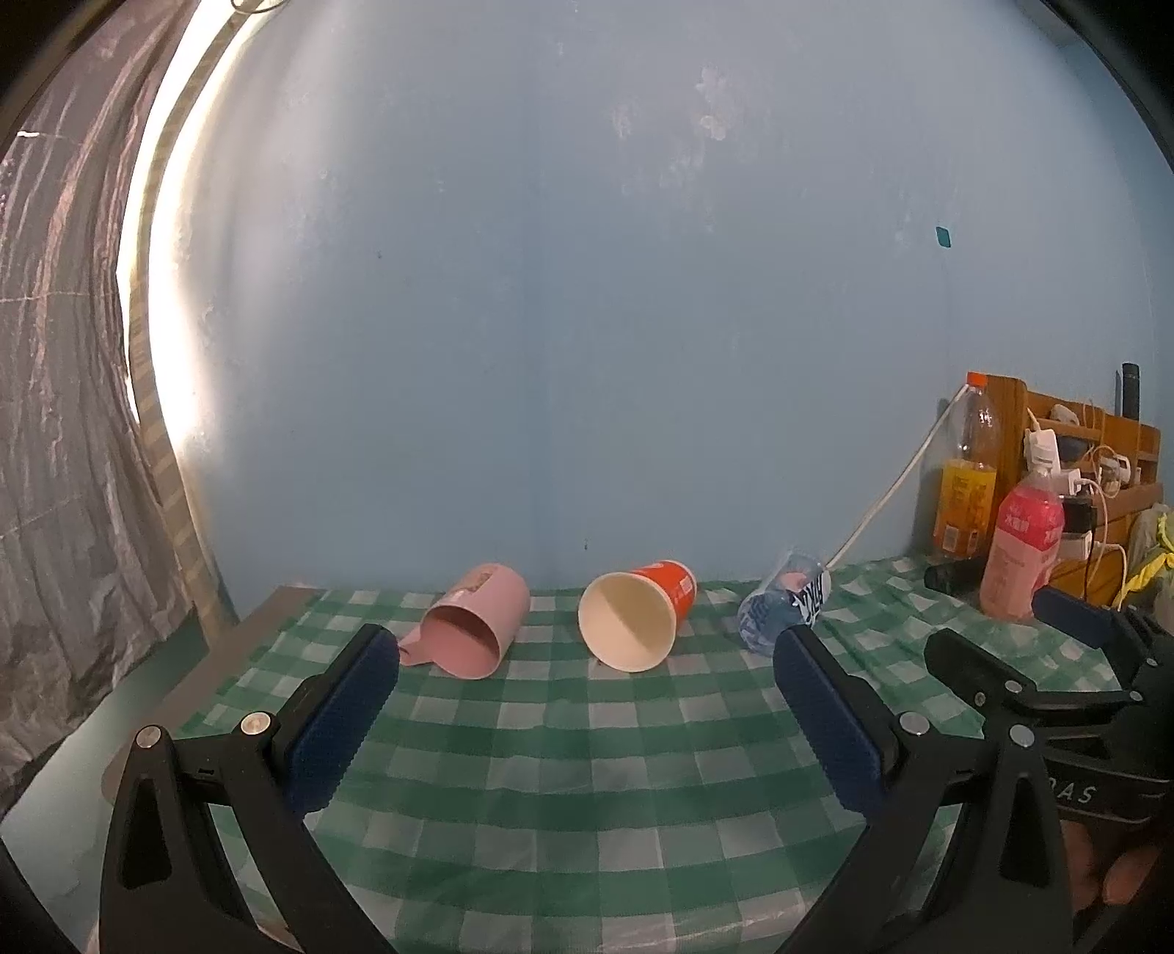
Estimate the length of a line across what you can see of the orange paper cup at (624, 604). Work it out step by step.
Real size ≈ 8.4 cm
Endpoints: (587, 587), (677, 630)
Size in pixels = √((677 - 587)² + (630 - 587)²) = 100 px
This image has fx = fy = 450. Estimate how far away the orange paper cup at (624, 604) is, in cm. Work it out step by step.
Distance from the camera = focal length × real size / size in pixels = 450 × 8.4 / 100 = 37.8 cm
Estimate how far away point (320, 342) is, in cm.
43.8
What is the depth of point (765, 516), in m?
0.513
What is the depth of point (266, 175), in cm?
36.7
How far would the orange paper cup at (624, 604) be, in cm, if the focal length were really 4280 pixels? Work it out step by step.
Distance from the camera = focal length × real size / size in pixels = 4280 × 8.4 / 100 = 359.5 cm
